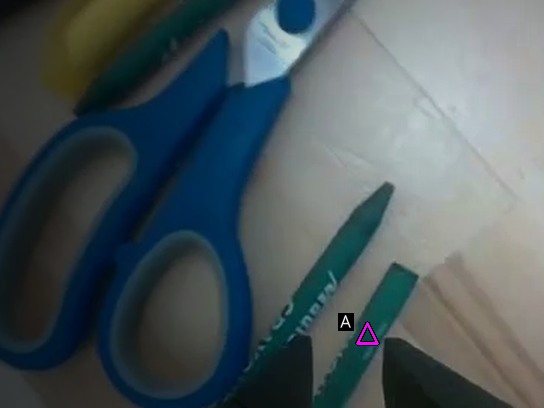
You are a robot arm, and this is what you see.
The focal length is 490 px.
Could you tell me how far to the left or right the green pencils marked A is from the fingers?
Right 0.6 centimetres.
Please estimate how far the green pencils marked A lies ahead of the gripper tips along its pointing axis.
1.6 centimetres.
